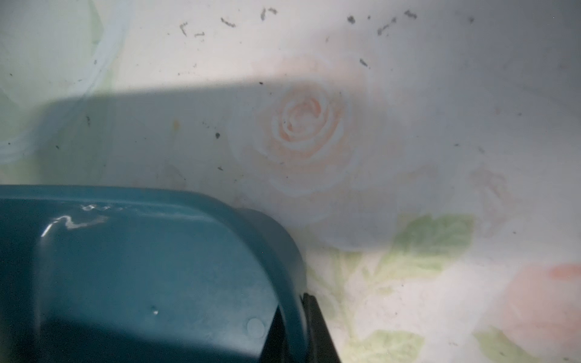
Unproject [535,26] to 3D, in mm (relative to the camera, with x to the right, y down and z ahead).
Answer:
(101, -63, 85)

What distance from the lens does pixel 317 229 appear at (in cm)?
12.4

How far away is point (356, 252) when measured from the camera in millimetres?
120

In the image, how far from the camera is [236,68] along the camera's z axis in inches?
4.82

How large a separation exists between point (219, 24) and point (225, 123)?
0.176ft

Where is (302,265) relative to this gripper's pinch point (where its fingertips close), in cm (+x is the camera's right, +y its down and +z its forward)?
(0.5, -0.5, 3.4)

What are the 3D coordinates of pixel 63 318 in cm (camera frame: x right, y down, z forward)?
(-17.8, 9.4, 15.8)

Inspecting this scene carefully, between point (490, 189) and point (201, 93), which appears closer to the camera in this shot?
point (490, 189)

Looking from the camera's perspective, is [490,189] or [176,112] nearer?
[490,189]

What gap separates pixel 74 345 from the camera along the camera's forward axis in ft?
0.52

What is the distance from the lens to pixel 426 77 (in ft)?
0.32

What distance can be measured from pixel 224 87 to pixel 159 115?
0.180 ft

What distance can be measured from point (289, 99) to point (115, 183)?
15.5 cm

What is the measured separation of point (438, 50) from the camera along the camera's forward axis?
95 mm

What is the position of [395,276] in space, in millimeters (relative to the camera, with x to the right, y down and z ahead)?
(58, 47, 116)

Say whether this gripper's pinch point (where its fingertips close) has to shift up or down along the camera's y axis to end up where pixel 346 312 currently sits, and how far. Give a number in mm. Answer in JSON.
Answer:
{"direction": "down", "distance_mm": 22}

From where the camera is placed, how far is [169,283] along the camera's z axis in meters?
0.14

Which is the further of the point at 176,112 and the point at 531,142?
the point at 176,112

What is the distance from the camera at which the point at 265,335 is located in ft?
0.43

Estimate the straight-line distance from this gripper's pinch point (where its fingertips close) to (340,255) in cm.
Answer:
4.1

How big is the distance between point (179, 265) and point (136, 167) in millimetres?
78

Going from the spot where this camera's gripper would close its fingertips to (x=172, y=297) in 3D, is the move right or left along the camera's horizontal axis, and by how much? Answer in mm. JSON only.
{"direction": "left", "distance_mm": 85}

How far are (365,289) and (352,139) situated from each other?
82 mm

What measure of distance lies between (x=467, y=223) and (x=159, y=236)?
0.609ft

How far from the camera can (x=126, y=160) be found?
0.16 metres
